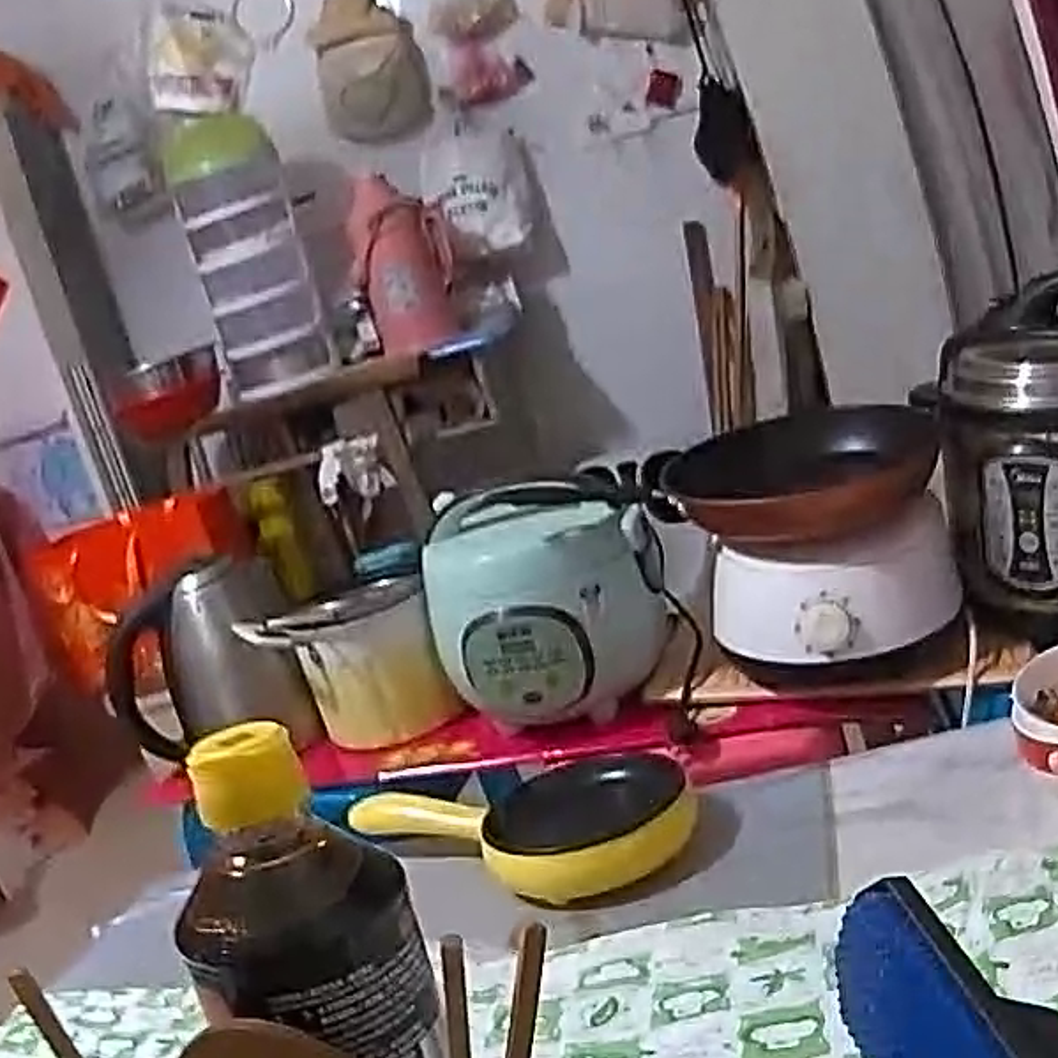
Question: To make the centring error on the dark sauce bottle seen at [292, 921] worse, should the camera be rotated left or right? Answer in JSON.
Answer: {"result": "right"}

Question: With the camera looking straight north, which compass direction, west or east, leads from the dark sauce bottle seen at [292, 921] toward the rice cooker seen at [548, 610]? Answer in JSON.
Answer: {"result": "east"}

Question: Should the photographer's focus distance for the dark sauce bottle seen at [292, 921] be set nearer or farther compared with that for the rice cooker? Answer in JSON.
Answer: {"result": "nearer"}

